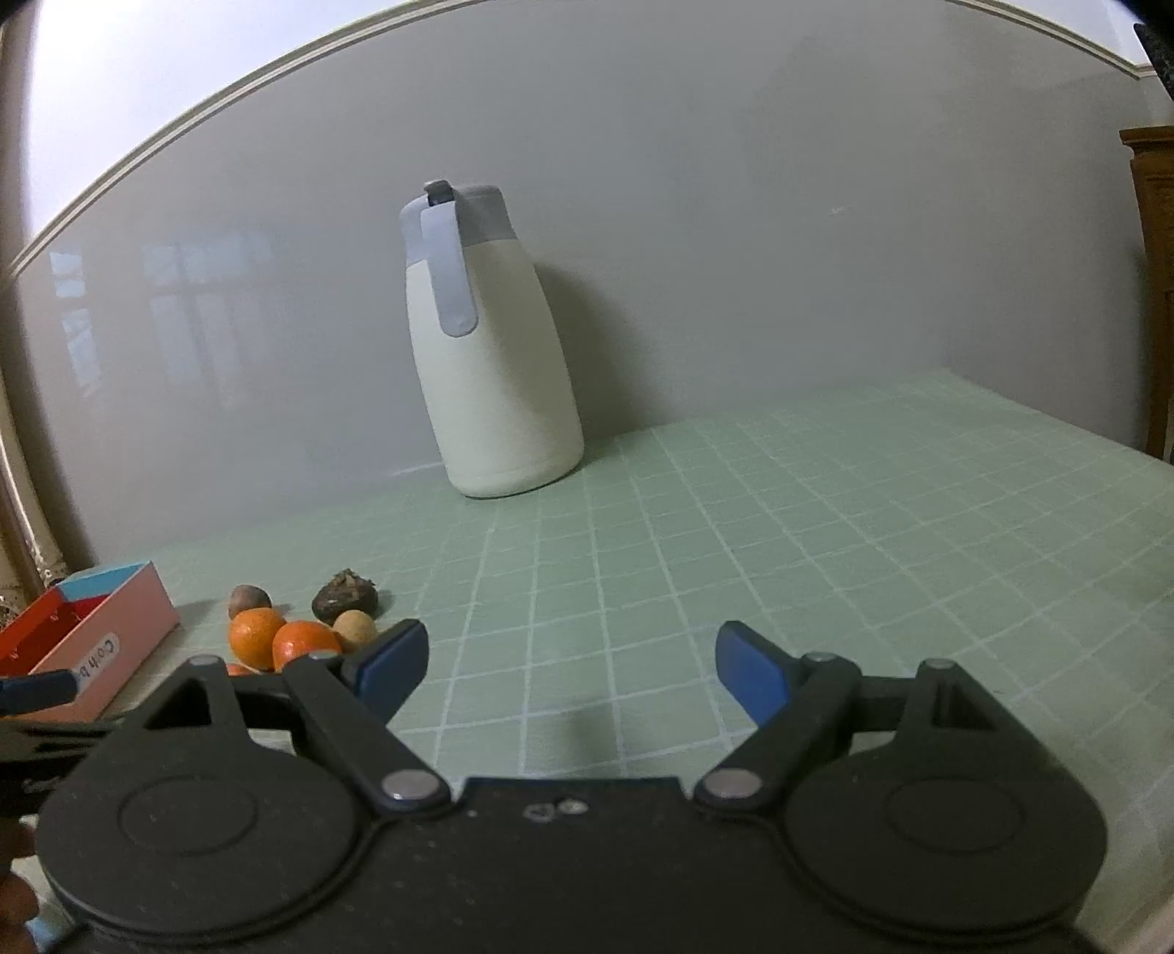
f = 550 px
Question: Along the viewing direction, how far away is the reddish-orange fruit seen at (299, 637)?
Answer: 23.4 centimeters

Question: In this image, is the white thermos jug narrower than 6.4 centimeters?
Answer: no

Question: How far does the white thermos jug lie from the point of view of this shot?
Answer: 40.8 centimeters

